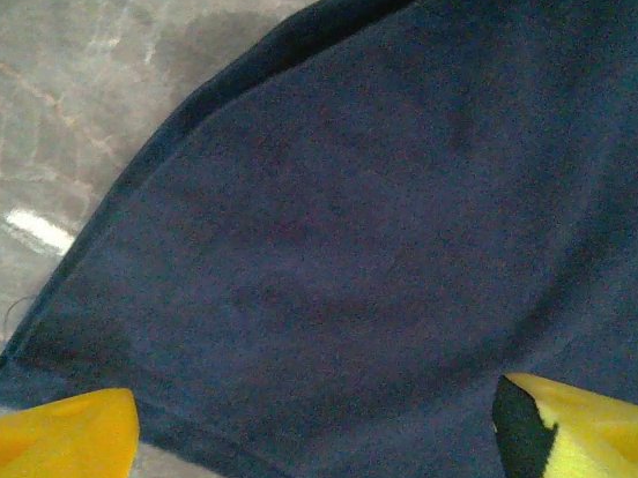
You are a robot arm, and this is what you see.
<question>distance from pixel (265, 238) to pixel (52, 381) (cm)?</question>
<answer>About 7.2 cm.</answer>
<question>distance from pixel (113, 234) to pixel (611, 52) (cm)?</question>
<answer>About 14.8 cm.</answer>
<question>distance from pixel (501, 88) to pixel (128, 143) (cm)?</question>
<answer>About 10.1 cm.</answer>
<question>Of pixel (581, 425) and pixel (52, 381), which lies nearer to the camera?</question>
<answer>Pixel (581, 425).</answer>
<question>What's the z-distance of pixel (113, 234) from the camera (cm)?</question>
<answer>Maybe 11.9 cm.</answer>
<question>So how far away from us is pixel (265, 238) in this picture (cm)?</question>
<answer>Approximately 12.8 cm.</answer>
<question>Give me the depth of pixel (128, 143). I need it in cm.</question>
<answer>Roughly 11.2 cm.</answer>
